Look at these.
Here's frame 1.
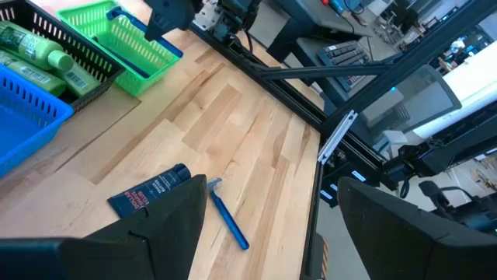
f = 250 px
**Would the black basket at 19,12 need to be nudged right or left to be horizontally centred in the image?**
right

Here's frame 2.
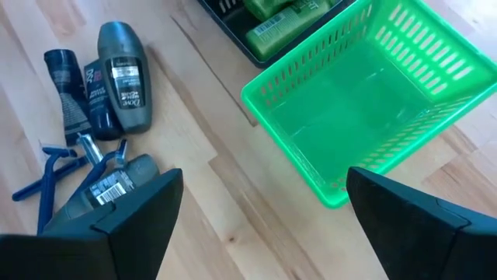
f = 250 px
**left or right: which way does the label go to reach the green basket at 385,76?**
right

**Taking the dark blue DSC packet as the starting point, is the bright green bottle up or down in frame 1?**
up

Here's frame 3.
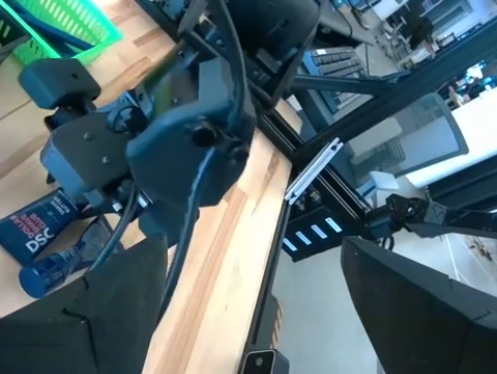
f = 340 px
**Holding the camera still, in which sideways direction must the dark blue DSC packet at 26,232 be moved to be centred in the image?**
right

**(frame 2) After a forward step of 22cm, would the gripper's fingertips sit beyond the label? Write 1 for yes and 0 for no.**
1

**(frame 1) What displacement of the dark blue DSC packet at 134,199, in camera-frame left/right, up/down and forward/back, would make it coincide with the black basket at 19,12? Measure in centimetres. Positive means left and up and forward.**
[16, 24, 2]

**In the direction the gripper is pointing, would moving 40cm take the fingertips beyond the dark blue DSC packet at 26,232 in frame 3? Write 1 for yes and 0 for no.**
1

